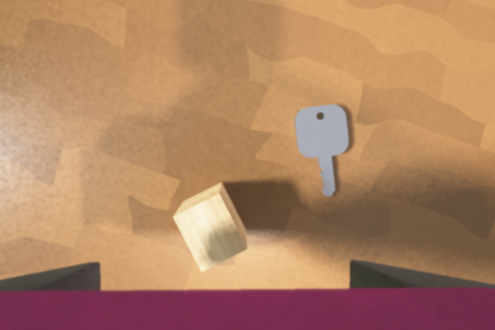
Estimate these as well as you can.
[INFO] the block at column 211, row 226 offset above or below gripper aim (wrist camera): 0.4 inches up.
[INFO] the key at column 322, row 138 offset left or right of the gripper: 2.0 inches right.
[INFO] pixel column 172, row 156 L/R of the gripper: Left.
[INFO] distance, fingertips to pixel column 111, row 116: 4.4 inches.
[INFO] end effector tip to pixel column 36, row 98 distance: 5.6 inches.
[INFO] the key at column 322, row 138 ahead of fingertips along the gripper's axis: 2.5 inches.
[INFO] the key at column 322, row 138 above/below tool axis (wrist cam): 1.9 inches up.
